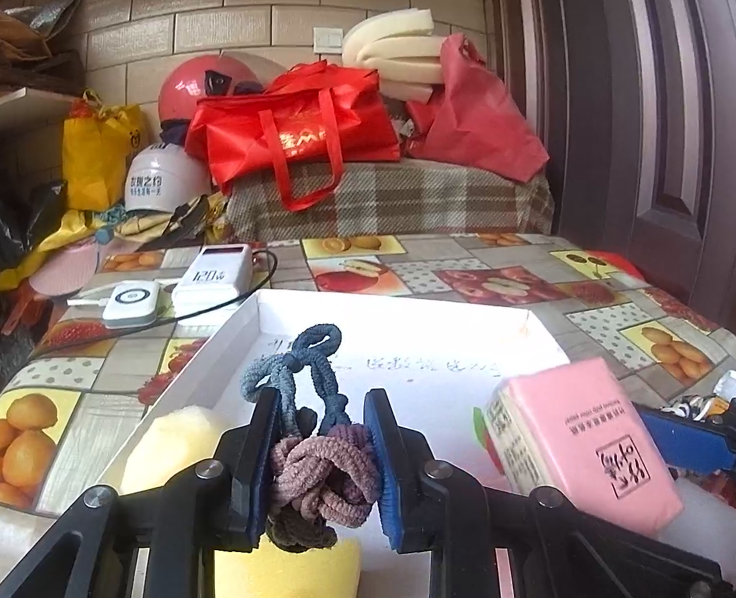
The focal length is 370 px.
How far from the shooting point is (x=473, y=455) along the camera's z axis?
206 mm

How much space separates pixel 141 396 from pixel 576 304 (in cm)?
48.3

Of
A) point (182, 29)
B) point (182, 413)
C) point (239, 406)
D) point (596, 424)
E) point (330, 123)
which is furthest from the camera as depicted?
point (182, 29)

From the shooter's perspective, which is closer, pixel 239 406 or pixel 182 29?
pixel 239 406

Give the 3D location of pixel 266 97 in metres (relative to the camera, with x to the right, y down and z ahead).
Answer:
(-0.183, -0.390, 0.620)

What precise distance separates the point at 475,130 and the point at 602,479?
76.2 centimetres

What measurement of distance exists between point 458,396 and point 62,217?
0.866 metres

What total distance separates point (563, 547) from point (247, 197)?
71.8 centimetres

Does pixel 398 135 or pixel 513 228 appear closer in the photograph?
pixel 513 228

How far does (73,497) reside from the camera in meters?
0.137

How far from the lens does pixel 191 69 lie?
25.14 inches

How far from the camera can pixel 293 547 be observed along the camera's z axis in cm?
8.3

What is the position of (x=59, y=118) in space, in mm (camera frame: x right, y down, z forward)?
(-790, -498, 643)

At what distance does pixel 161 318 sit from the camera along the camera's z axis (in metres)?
0.330

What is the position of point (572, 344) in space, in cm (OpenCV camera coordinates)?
(21.2, 4.4, 34.0)

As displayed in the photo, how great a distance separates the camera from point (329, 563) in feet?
0.368

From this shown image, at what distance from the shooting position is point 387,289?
0.439 metres

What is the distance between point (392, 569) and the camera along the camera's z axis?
0.135 m

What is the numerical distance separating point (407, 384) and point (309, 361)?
159mm

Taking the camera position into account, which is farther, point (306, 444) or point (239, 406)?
point (239, 406)

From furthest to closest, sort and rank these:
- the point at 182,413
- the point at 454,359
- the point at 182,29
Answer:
the point at 182,29 → the point at 454,359 → the point at 182,413

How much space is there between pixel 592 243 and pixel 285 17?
3.426 feet

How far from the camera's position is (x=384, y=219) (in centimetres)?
75.2
